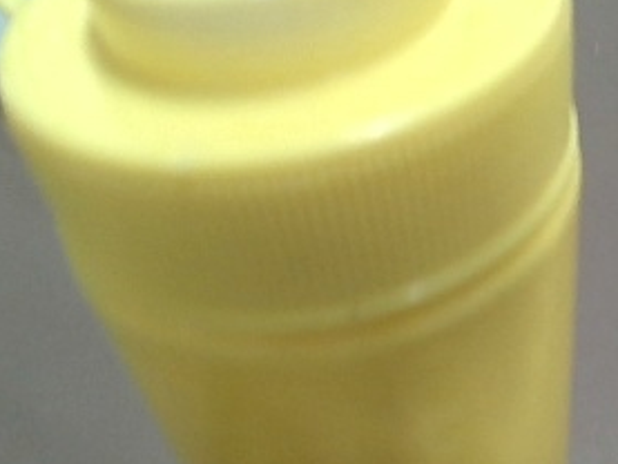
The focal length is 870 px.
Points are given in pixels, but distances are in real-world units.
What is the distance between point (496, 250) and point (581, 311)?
192 millimetres

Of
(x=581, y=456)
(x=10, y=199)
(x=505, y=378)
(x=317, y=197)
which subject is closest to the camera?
(x=317, y=197)

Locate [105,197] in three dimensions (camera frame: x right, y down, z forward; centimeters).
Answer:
(-1.8, -0.3, 8.1)

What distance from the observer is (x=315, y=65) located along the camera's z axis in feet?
0.262

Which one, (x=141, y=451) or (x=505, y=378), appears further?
(x=141, y=451)

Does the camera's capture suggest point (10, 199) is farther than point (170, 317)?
Yes

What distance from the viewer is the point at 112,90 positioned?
0.084 metres

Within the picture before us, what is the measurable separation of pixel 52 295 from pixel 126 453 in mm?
81

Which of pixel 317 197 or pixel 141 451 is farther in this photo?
pixel 141 451

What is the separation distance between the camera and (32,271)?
1.079 feet

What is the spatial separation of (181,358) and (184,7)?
0.035 metres

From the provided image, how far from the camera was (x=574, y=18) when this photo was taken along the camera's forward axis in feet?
1.295

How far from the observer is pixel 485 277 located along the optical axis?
0.285 feet

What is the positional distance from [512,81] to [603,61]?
312mm

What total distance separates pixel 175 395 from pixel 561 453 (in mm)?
74

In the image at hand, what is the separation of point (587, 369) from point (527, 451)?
0.475 ft

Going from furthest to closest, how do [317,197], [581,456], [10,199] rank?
[10,199] → [581,456] → [317,197]

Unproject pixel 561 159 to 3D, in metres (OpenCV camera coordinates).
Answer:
(0.029, -0.008, 0.098)

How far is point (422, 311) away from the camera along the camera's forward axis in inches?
3.36

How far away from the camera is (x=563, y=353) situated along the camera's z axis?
0.133m

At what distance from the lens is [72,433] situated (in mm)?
268

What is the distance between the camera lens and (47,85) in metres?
0.086

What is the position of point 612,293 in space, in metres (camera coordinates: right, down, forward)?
(0.097, 0.019, 0.267)
